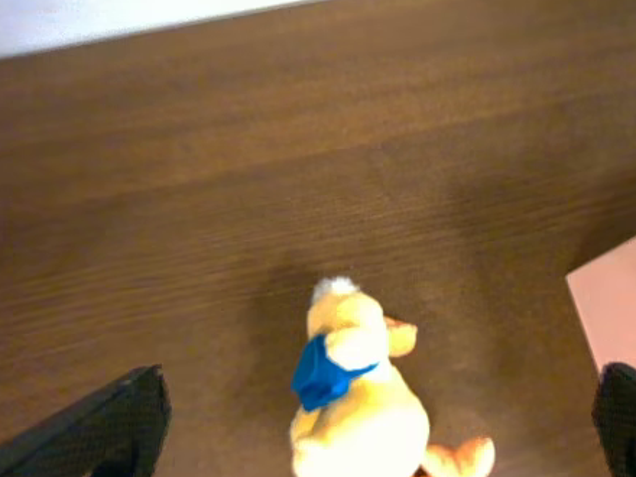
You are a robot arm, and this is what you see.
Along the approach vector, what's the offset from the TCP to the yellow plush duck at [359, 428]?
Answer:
0.104m
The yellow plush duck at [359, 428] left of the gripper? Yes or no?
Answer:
Yes
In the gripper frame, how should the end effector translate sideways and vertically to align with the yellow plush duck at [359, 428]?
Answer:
Left by 0.013m and down by 0.133m
